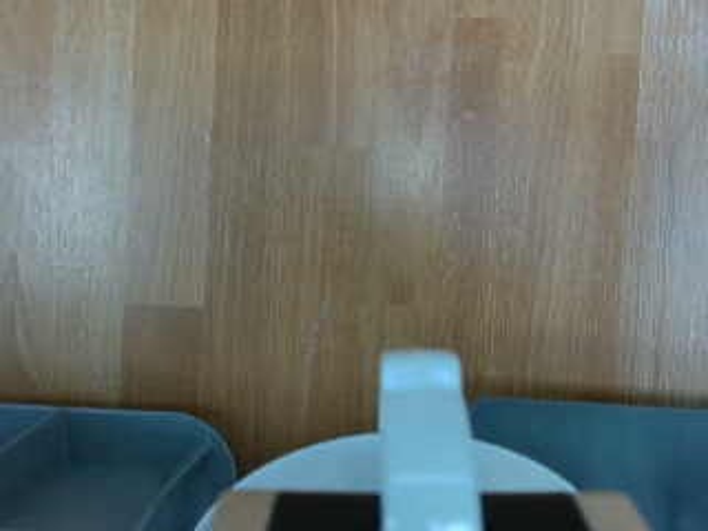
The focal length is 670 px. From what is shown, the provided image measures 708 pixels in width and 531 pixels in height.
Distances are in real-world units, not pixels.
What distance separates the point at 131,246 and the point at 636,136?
0.18 m

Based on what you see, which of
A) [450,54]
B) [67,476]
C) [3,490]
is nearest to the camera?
[3,490]

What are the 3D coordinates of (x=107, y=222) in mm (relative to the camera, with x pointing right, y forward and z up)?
(-89, 235, 14)

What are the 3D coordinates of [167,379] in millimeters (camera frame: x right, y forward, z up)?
(-70, 239, -40)

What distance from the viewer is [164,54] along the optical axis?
233 mm

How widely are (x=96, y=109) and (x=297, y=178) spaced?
0.236ft

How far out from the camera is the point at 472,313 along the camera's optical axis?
241 mm

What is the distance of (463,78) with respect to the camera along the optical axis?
23.6 cm

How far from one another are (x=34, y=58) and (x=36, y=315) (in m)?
0.09

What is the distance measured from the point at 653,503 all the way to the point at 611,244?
0.288ft

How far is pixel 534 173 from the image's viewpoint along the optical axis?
239 millimetres

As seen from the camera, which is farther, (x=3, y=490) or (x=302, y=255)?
(x=302, y=255)

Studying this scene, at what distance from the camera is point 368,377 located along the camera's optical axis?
0.24 meters

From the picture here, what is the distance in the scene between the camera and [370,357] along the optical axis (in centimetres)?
24.1

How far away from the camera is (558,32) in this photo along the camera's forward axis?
0.776 ft

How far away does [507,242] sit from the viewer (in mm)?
240

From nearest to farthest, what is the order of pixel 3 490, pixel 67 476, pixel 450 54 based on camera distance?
pixel 3 490 < pixel 67 476 < pixel 450 54

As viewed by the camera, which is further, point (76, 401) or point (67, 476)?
point (76, 401)

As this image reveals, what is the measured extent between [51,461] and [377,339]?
0.365 feet

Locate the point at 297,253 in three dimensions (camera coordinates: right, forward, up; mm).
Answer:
(-24, 238, 4)

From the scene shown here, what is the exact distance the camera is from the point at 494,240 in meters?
0.24

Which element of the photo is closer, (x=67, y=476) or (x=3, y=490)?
(x=3, y=490)

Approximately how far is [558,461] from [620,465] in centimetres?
2.1
